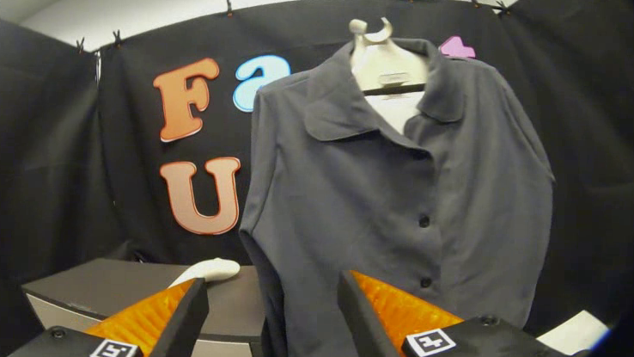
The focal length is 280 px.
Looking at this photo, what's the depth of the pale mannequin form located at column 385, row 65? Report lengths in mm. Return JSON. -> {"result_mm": 372}
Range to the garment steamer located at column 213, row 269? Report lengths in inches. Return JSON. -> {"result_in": 20.5}
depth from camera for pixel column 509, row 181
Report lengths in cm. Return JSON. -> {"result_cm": 32.9}
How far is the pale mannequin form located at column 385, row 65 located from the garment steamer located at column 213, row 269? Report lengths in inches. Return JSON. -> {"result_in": 20.8}
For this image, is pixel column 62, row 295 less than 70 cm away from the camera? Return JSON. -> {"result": true}
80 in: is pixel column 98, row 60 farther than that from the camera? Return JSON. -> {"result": false}
